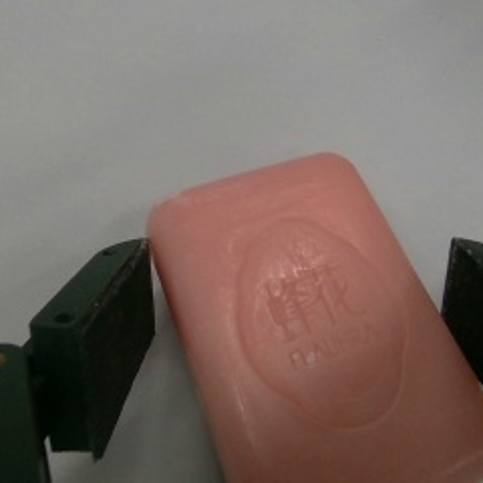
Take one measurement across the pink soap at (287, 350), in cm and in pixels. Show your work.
Physical span ~ 5.1 cm
Opposite edges: (196, 381), (431, 302)
Span in pixels = sqrt((431 - 196)**2 + (381 - 302)**2) = 248 px
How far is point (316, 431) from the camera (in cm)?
7.8
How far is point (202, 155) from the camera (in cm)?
13.6
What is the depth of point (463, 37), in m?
0.169
